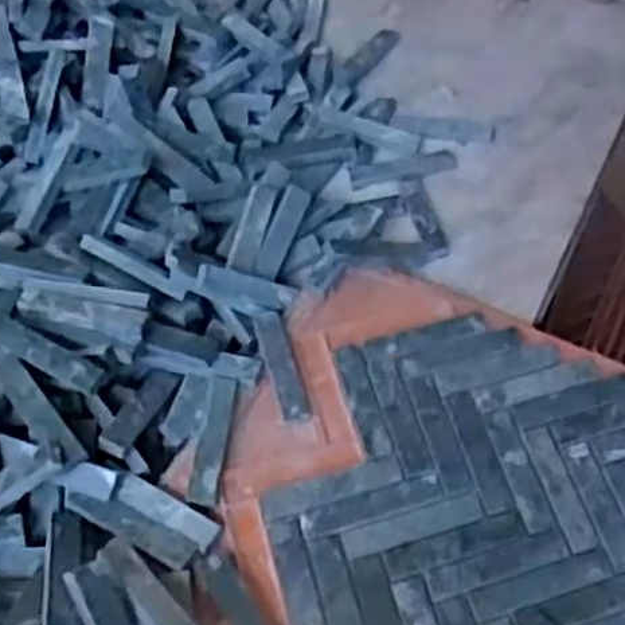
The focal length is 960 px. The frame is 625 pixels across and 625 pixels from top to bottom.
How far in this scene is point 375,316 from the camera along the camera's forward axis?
48.9cm

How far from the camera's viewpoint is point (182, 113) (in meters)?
0.563

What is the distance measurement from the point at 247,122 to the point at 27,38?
0.418 feet

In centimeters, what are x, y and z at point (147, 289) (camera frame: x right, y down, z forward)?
(-7.9, -1.1, 49.5)

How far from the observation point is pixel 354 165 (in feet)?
1.862

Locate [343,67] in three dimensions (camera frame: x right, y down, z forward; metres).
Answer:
(0.021, -0.154, 0.610)

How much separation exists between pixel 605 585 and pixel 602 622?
16mm

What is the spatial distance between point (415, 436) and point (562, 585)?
3.72 inches

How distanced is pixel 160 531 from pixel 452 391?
14.5cm

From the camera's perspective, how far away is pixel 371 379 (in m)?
0.468

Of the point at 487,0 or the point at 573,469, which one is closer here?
the point at 573,469

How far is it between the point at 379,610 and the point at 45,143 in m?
0.314

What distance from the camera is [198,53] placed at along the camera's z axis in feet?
2.021

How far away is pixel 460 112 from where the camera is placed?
1.935ft

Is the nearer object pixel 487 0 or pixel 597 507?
pixel 597 507

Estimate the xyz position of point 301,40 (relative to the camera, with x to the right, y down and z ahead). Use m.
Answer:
(-0.005, -0.179, 0.644)

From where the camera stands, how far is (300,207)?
20.74 inches

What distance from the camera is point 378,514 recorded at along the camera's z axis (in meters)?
0.429

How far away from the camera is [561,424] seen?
0.443 metres

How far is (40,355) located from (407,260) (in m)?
0.186
